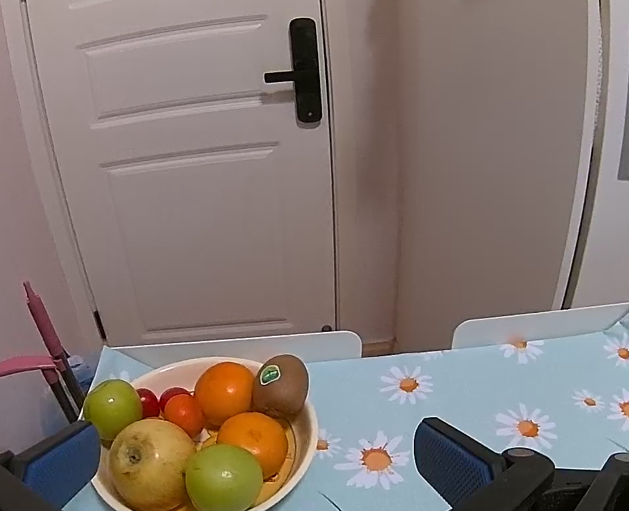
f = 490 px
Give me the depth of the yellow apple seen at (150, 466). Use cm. 31.5 centimetres
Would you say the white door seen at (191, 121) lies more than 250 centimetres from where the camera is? No
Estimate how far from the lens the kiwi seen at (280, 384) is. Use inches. 15.6 inches
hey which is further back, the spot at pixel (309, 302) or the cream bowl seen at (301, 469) The spot at pixel (309, 302)
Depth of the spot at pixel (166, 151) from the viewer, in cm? 126.2 centimetres
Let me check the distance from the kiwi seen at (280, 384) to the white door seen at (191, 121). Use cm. 99.8 centimetres
